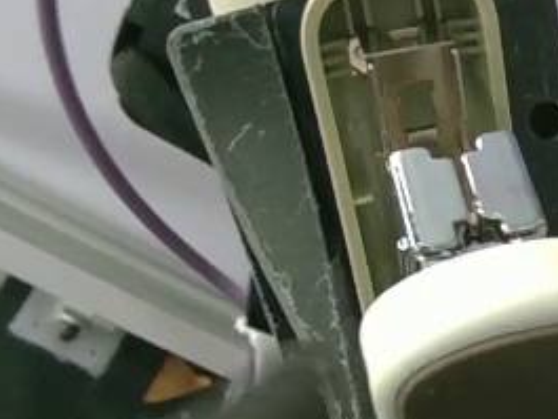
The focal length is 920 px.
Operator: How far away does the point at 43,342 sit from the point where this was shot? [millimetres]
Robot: Somewhere near 1245 mm.
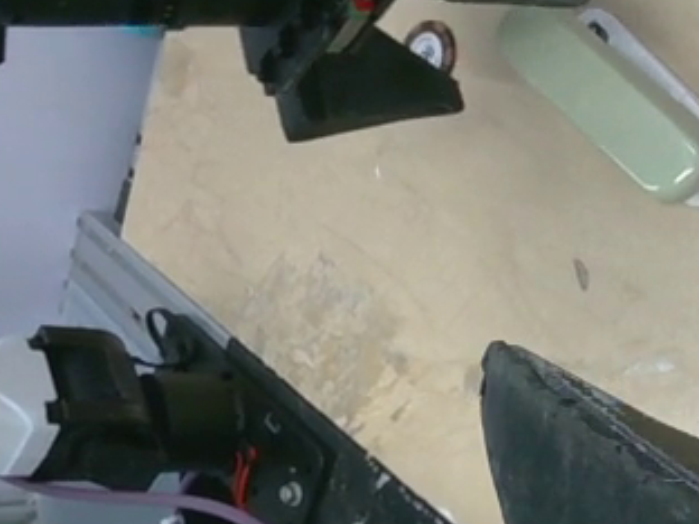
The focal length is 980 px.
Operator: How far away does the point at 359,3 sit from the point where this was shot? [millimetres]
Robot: Somewhere near 334 mm.
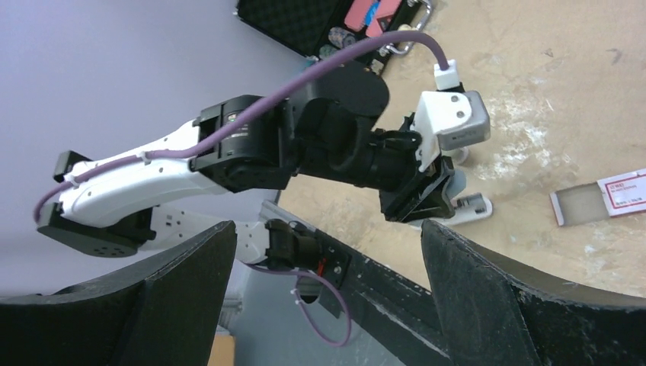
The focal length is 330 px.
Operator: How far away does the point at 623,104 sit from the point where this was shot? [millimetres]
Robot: Somewhere near 343 mm.
